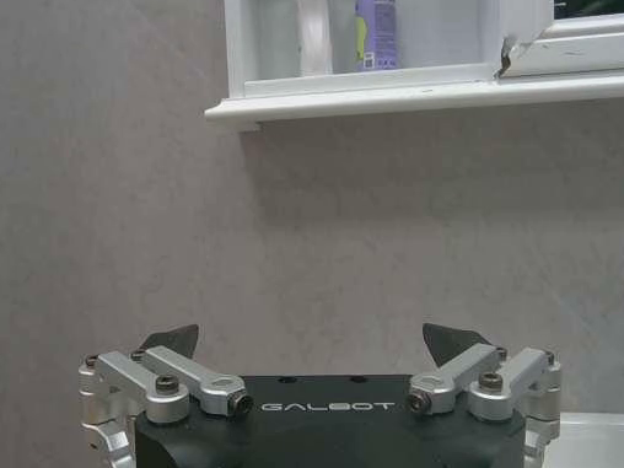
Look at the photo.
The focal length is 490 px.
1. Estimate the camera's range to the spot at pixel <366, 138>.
578 mm
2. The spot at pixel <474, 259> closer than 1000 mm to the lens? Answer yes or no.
Yes
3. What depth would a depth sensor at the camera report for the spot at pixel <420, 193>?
578 mm
